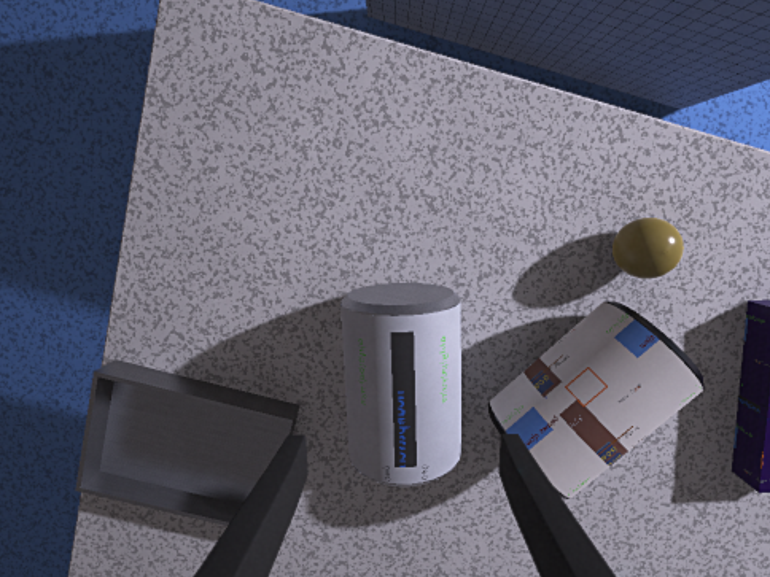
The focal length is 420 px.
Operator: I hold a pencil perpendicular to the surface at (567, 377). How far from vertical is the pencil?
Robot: Around 58°.
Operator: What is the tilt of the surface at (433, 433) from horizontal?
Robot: Around 27°.
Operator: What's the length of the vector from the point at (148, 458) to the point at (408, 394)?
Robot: Around 223 millimeters.
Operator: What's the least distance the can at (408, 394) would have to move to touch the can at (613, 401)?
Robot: Around 20 millimeters.
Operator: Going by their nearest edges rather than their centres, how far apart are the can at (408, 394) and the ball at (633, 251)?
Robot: Around 107 millimeters.
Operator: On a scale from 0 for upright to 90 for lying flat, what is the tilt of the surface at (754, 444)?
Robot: Around 0°.
